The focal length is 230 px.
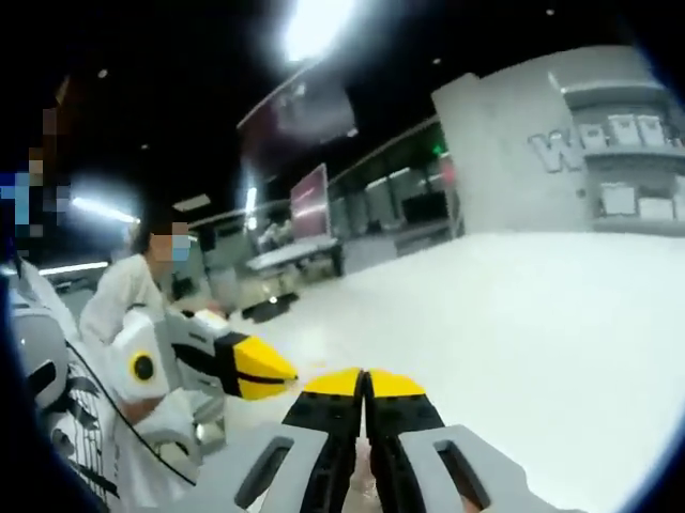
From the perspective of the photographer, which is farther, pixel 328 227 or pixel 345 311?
pixel 328 227

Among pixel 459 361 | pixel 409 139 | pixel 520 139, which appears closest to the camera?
pixel 459 361

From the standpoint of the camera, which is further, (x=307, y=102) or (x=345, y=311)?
(x=307, y=102)

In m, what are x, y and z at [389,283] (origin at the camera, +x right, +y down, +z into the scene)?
(0.090, 0.052, 0.605)

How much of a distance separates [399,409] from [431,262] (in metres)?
0.724

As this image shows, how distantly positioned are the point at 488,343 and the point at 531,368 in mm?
76

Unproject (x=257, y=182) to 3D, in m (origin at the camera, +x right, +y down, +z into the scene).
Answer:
(-0.432, -0.362, 0.874)

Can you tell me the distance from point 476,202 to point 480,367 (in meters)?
3.471

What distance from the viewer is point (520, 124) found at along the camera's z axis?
209.6cm

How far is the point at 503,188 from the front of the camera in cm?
265.5

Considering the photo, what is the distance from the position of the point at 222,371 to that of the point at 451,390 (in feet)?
0.680

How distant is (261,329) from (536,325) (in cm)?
51.0

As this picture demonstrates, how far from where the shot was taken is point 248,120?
783mm

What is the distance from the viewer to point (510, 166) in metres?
2.470

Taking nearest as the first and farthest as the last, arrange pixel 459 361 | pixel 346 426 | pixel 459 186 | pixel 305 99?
1. pixel 346 426
2. pixel 459 361
3. pixel 305 99
4. pixel 459 186

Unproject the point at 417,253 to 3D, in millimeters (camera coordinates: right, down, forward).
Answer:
(274, -47, 969)

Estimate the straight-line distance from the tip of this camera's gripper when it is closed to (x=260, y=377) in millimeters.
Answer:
79

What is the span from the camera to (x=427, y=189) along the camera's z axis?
3.755m

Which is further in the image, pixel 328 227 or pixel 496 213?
pixel 496 213

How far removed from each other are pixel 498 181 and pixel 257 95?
356.8 centimetres

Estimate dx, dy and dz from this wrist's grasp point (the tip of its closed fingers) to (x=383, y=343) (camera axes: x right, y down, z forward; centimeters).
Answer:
(2.9, 6.0, 18.4)

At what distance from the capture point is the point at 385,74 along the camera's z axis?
2.406 meters

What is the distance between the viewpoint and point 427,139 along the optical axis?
342.6 centimetres

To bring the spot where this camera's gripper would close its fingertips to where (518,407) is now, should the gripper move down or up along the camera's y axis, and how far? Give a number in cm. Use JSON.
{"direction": "down", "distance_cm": 7.1}

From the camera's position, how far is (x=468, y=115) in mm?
2593

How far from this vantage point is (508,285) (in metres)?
0.390

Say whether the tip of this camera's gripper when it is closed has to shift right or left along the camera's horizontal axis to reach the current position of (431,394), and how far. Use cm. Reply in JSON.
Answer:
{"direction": "right", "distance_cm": 6.4}
